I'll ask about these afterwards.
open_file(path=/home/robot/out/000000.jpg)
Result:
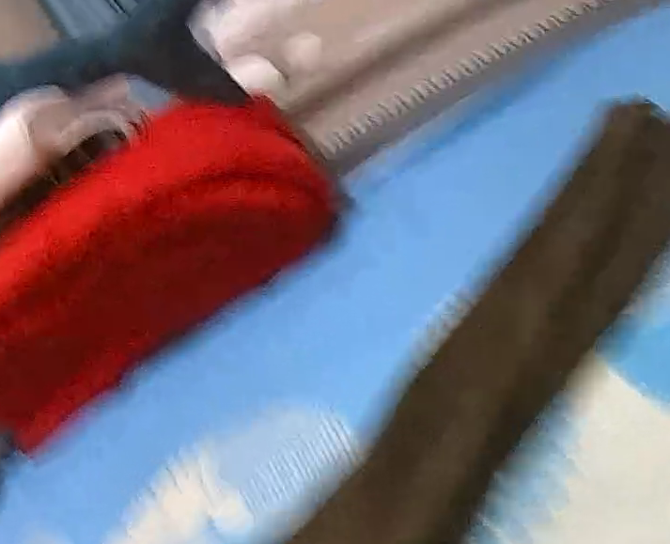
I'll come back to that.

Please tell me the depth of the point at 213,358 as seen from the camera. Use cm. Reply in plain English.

Roughly 80.6 cm from the viewpoint.

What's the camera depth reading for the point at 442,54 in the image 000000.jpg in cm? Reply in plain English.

125.9 cm, roughly.

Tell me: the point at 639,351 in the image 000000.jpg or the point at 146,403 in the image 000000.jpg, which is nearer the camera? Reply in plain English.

The point at 639,351 in the image 000000.jpg is closest.

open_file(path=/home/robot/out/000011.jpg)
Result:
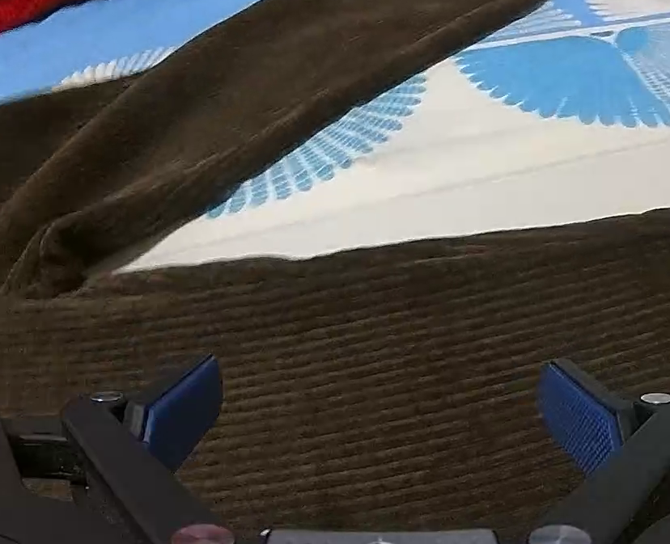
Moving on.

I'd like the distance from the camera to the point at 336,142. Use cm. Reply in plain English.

Its depth is about 39.6 cm.

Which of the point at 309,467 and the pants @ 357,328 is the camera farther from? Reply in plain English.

The pants @ 357,328 is the farther one.

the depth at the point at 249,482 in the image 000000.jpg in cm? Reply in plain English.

About 52.9 cm from the camera.

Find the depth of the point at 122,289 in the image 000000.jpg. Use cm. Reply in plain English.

The depth is 85.5 cm.

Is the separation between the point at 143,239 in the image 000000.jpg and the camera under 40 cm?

nope

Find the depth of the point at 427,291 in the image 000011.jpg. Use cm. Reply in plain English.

The camera is 27.2 cm from the point at 427,291 in the image 000011.jpg.

